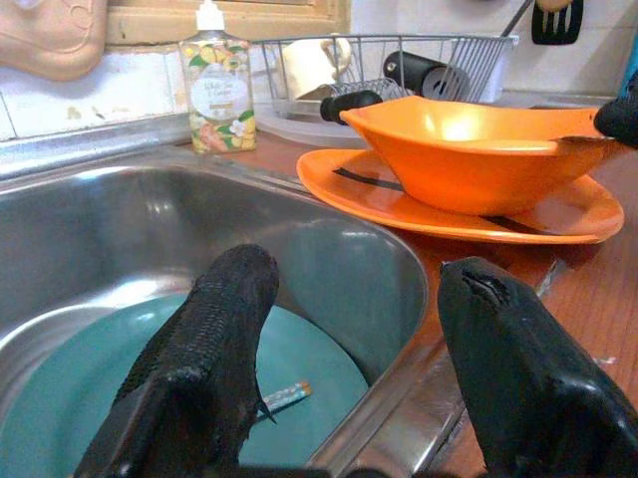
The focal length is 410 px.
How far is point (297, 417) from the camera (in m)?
0.302
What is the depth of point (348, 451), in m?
0.134
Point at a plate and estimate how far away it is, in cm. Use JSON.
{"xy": [353, 179], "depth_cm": 33.8}
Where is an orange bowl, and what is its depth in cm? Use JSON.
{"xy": [466, 158], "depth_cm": 21.8}
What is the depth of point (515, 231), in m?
0.247
